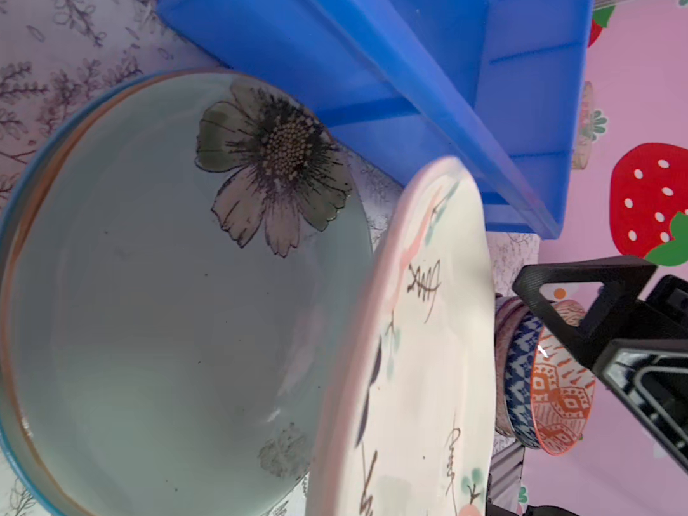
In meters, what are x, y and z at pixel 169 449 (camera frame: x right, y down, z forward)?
(-0.079, 0.081, 0.182)

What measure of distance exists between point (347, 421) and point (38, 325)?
11.3cm

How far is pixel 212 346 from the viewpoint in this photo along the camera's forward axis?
200mm

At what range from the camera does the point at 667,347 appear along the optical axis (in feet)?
0.56

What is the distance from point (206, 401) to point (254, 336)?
3.9cm

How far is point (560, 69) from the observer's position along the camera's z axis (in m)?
0.42

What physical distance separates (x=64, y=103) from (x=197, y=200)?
58mm

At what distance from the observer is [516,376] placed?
328 mm

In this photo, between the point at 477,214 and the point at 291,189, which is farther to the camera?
the point at 291,189

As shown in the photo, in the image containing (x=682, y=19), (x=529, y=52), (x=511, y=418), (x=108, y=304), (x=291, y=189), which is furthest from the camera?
(x=682, y=19)

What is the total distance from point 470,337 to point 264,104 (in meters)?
0.15

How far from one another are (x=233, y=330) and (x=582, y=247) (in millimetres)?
732

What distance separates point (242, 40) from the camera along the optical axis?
0.19 meters

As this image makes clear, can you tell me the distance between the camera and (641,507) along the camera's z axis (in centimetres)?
66.3

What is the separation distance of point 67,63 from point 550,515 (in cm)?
55.0

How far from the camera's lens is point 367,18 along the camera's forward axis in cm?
14.7

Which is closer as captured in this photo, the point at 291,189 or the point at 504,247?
the point at 291,189

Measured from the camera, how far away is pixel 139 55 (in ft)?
0.60

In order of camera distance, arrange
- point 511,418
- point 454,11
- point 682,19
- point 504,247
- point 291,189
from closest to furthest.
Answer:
1. point 291,189
2. point 511,418
3. point 454,11
4. point 504,247
5. point 682,19

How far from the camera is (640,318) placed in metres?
0.26

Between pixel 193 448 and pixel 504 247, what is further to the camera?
pixel 504 247

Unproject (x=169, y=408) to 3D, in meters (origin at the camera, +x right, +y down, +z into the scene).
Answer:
(-0.079, 0.063, 0.182)

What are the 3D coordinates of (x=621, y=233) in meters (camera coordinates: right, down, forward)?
(0.455, -0.034, 0.739)
